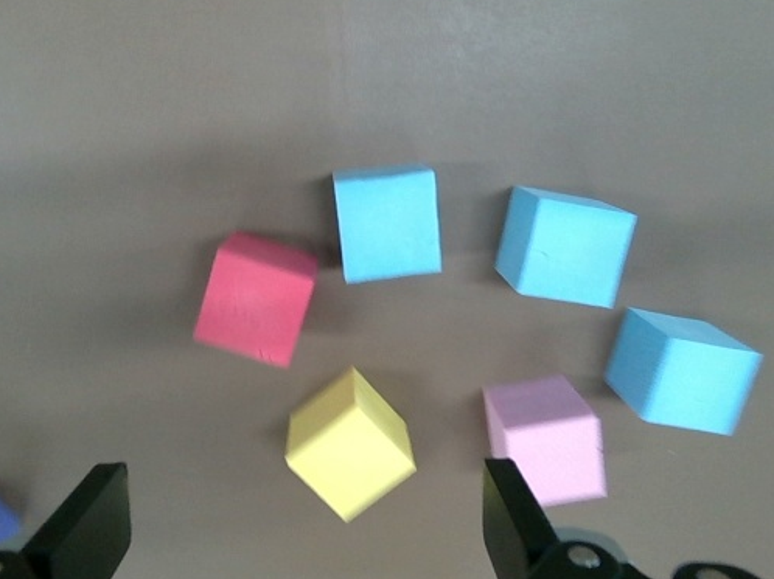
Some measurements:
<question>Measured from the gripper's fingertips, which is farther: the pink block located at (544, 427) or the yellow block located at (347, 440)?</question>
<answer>pink block</answer>
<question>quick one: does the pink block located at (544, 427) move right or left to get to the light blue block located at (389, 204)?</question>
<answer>left</answer>
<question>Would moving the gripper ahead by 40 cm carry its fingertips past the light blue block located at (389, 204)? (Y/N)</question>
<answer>Y</answer>
